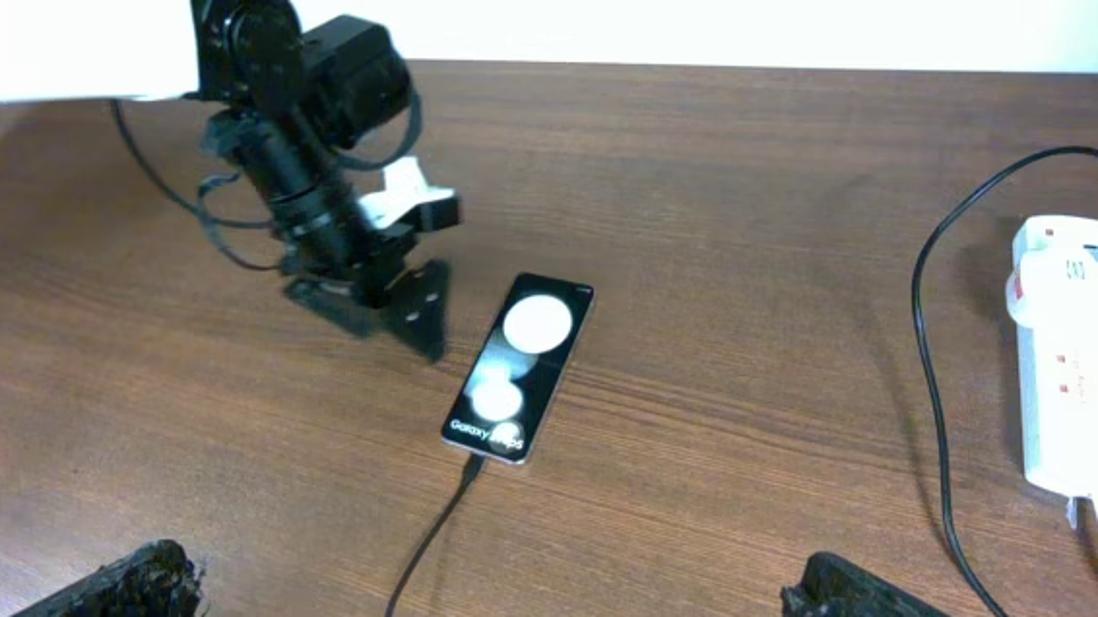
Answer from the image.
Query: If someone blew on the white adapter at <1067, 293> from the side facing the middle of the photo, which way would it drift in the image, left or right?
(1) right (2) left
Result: 1
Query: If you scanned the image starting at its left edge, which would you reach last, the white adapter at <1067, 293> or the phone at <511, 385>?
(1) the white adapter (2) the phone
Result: 1
